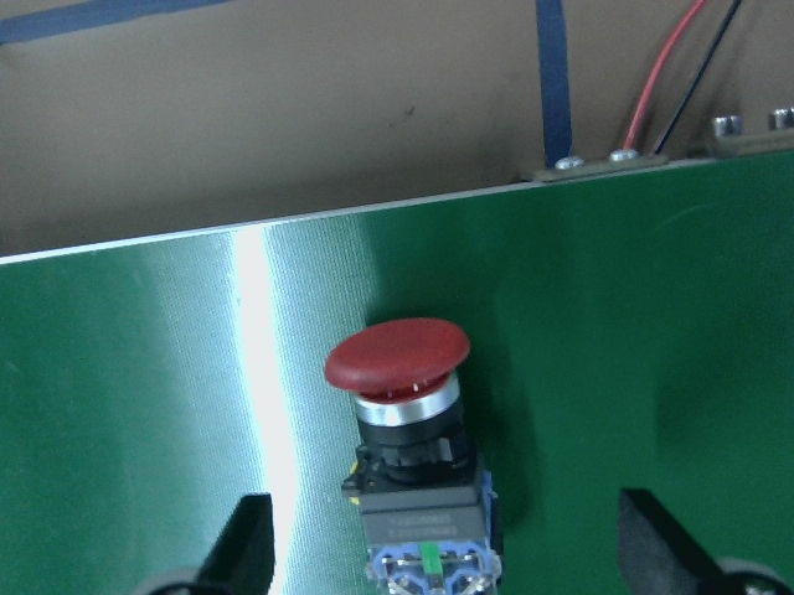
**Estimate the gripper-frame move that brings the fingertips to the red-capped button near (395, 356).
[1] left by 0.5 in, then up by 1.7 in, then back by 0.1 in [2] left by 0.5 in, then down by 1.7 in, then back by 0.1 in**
[1]

